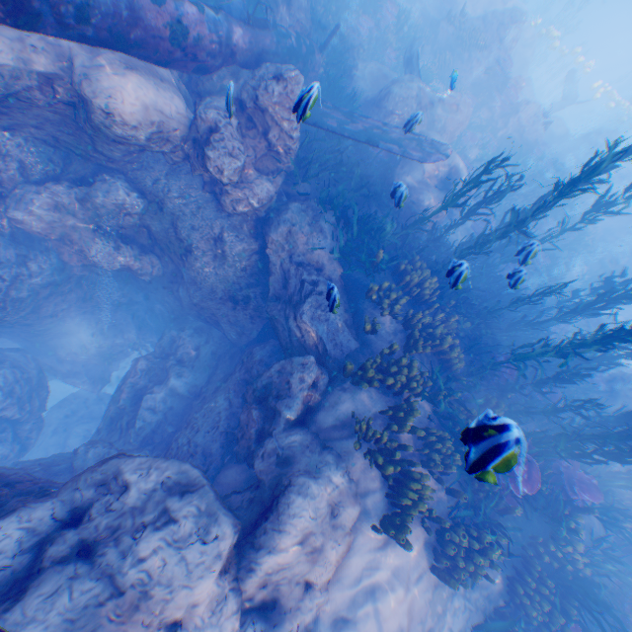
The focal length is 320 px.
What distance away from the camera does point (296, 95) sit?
761cm

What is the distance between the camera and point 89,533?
4.88m

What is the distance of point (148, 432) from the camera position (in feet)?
33.4

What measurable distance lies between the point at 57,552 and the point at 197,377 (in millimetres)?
6814

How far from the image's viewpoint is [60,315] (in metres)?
11.3

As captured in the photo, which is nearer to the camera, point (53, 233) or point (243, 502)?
point (243, 502)

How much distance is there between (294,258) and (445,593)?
883 cm

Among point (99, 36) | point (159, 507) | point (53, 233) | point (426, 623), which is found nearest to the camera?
point (159, 507)

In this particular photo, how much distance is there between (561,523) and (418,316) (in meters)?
6.15

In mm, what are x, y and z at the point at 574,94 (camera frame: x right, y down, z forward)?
(21911, -18811, 26812)

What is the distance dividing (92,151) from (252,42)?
5.10 meters

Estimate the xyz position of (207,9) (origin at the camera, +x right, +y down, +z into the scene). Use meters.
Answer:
(-2.45, -6.96, 7.17)

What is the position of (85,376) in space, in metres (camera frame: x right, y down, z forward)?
(-10.43, 2.75, 14.30)

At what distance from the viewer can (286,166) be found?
9289mm

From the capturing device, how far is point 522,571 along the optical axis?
320 inches

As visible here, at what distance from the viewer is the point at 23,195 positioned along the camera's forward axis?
782 centimetres

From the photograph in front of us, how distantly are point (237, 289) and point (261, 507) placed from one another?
19.9ft

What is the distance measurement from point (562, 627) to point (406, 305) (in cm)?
848

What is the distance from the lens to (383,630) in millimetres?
5992

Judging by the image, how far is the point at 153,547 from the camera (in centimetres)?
487

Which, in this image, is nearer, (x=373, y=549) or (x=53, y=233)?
(x=373, y=549)

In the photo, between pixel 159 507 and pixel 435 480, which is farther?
pixel 435 480

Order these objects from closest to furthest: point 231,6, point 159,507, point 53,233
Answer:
point 159,507, point 231,6, point 53,233
